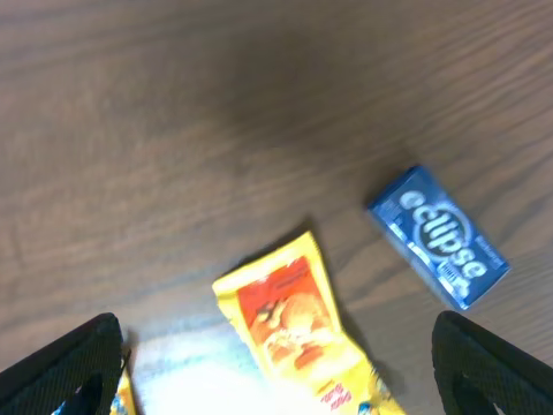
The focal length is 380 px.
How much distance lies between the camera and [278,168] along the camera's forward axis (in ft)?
0.743

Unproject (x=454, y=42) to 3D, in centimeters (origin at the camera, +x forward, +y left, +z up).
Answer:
(23.2, -11.1, 10.3)

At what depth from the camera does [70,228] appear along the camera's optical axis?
221 millimetres

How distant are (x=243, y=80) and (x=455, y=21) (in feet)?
0.450

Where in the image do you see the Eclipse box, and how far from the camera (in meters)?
(439, 235), 0.206 meters

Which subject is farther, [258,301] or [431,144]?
[431,144]

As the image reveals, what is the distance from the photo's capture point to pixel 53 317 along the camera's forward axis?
0.220 meters

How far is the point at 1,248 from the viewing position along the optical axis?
21.9cm

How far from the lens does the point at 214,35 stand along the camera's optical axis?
0.743 feet

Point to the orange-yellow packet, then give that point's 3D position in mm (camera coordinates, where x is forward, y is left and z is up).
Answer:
[298,311], at (201, -12, -56)

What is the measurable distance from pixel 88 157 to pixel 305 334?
16.4 centimetres

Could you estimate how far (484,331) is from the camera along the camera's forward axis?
0.077 m

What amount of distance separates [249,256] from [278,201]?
3.7 cm

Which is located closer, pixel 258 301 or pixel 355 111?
pixel 258 301

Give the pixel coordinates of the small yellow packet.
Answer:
(123, 391)

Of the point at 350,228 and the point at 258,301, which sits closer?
the point at 258,301

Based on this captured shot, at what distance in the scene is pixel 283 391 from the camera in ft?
0.665

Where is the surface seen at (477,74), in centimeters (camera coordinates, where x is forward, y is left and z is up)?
(23.2, -12.5, 8.3)

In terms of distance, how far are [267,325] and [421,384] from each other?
0.345 ft

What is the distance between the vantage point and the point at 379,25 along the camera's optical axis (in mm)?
230
